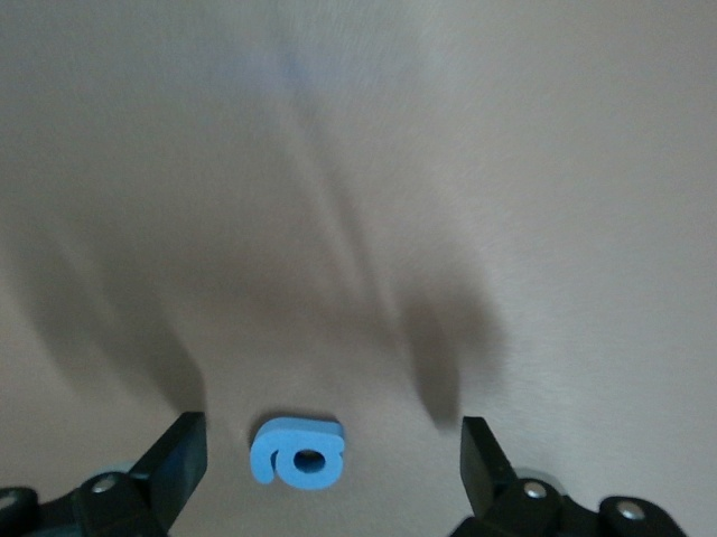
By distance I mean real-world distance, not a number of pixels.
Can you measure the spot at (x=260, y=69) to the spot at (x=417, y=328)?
Just about 3.8 in.
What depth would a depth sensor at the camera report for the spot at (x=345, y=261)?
It's about 5.7 in away.
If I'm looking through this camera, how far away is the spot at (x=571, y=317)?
Its depth is about 5.9 in.
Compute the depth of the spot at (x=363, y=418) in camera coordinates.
Depth: 6.2 in.
